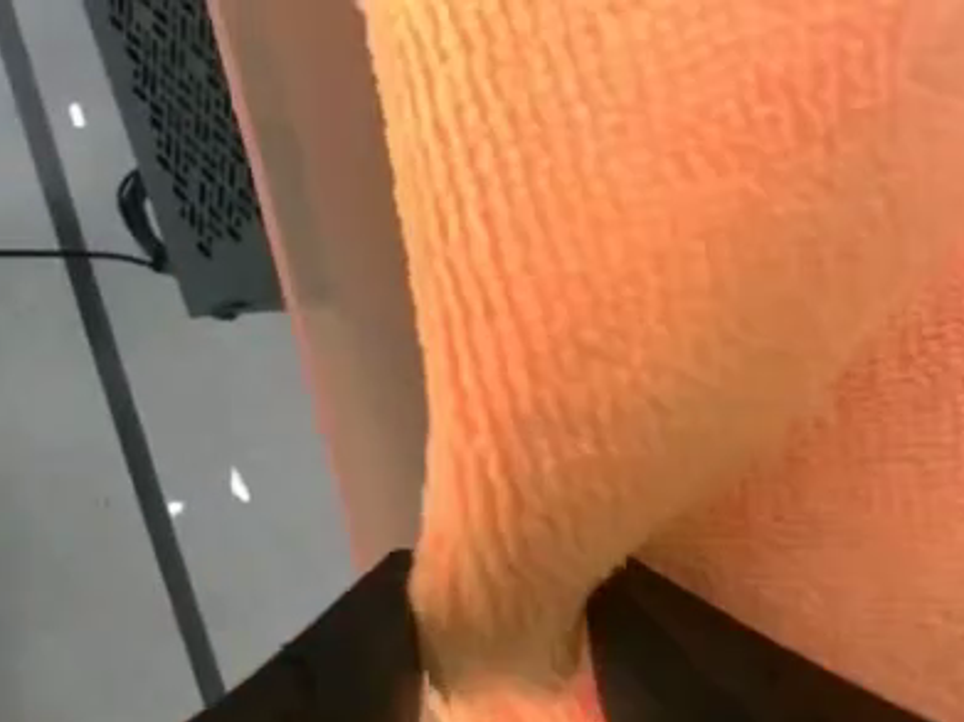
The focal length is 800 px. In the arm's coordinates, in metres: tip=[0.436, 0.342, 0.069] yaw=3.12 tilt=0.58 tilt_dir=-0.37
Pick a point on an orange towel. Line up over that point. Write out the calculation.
Orange towel: pixel (501, 646)
Spot straight below the gripper: (509, 591)
Error right in the image ≈ 0.008 m
Error up in the image ≈ -0.001 m
Image right, in the arm's axes = (cos(yaw), sin(yaw)) = (cos(3.12), sin(3.12)) = (-1.000, 0.022)
Image up, in the arm's axes = (-sin(yaw), cos(yaw)) = (-0.022, -1.000)
Move = error right · image right + error up · image up = 0.008 · (-1.000, 0.022) + (-0.001) · (-0.022, -1.000) = (-0.008, 0.001) m
Target = tip + move = (0.436, 0.342) + (-0.008, 0.001) = (0.428, 0.343) m
Length of the move = √((-0.008)² + 0.001²) = 0.008 m
Lined up to begin with (within 0.02 m)? 0.008 < 0.02, so yes
